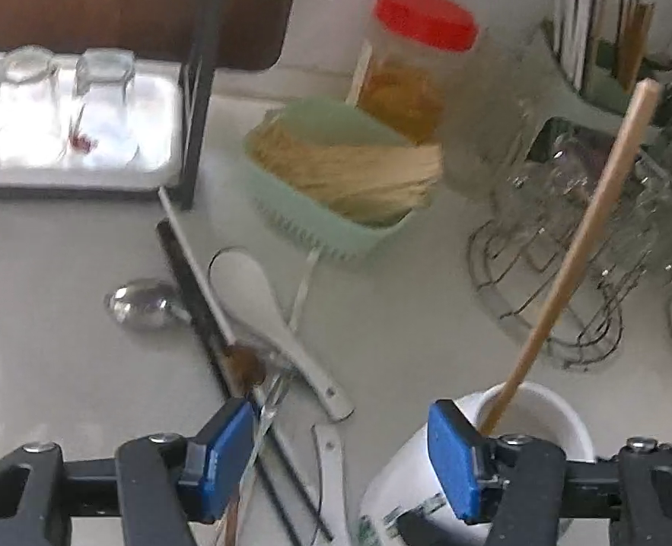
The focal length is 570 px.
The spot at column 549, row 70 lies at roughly 50.7 cm from the camera.
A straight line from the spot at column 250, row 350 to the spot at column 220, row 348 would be 2.2 cm long.
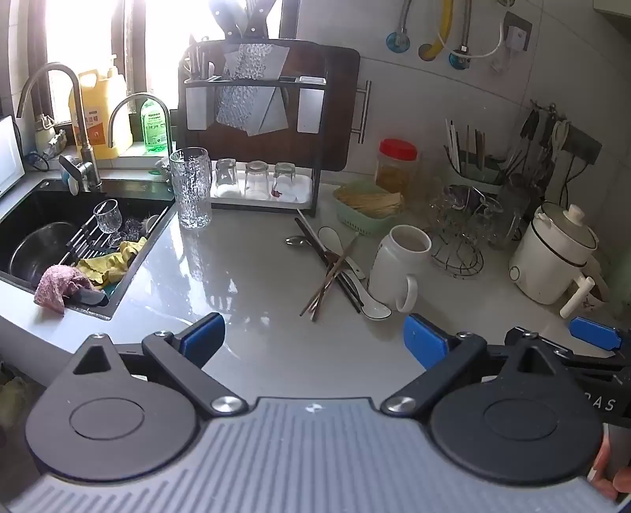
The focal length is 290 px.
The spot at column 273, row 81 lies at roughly 48.9 cm from the camera.
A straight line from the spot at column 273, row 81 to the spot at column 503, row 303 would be 64.7 cm long.
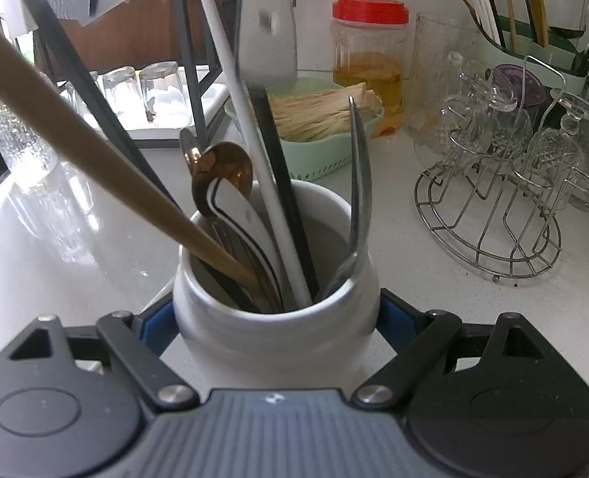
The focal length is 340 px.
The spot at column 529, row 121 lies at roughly 24.7 cm from the camera.
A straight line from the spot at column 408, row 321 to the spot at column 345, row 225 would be 4.2 cm long.
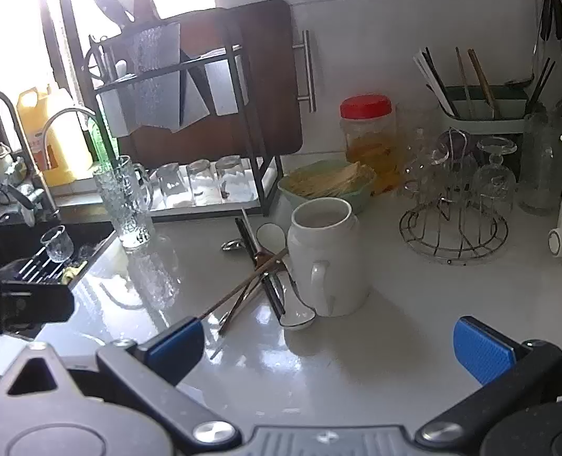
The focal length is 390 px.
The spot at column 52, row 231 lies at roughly 82.7 cm from the camera.
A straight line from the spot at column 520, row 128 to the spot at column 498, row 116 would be 4.5 cm long.
